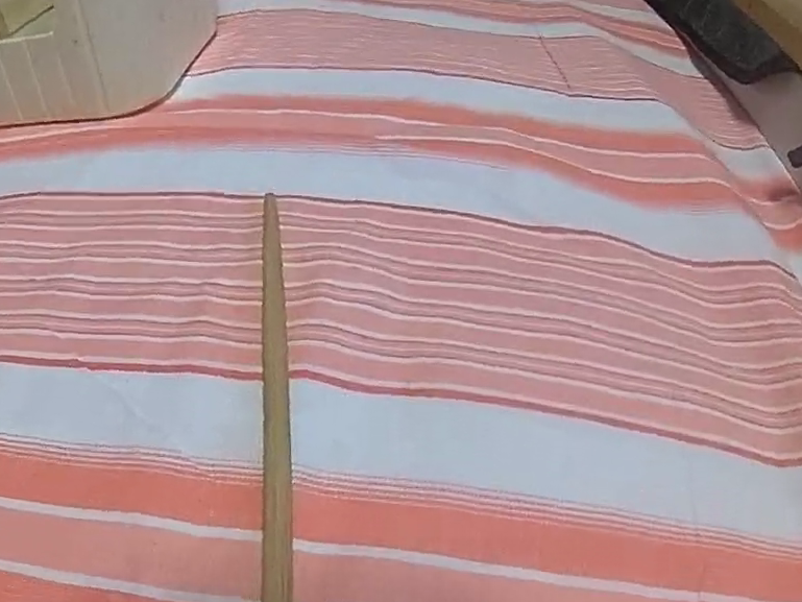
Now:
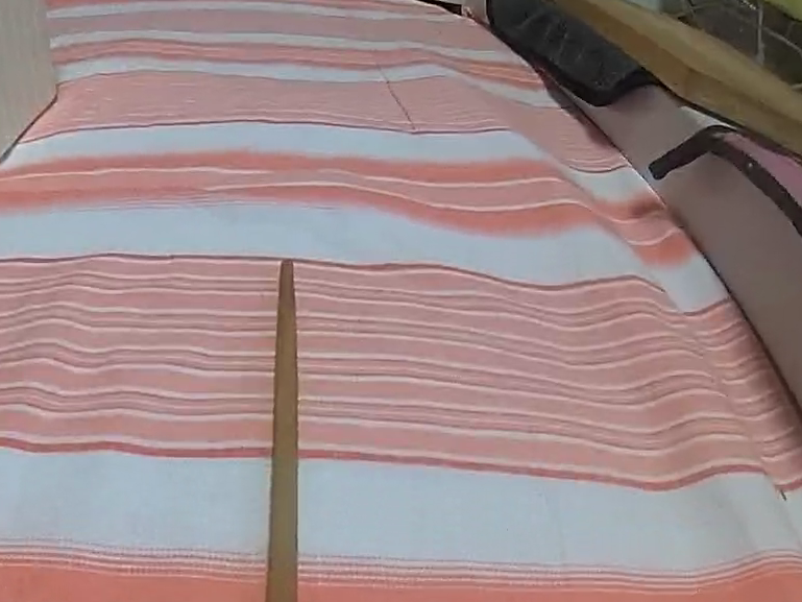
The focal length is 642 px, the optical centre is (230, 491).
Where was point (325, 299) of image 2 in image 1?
[497, 256]
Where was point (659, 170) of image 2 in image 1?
[797, 159]
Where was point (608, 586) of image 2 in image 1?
[728, 547]
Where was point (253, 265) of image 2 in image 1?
[431, 217]
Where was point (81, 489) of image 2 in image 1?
[286, 416]
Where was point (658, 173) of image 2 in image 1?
[795, 162]
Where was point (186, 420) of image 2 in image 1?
[379, 360]
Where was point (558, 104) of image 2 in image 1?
[702, 74]
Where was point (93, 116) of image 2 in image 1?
[259, 54]
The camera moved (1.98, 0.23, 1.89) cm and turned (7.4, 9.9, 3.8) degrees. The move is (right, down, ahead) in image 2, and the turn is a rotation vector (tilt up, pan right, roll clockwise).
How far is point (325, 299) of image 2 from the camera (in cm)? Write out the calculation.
Match in image 1: (497, 256)
Lens distortion: too large to triangulate
Depth by eye: about 18.3 cm
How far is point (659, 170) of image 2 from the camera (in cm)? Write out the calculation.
Match in image 1: (797, 159)
Lens distortion: too large to triangulate
Depth by eye: about 19.8 cm
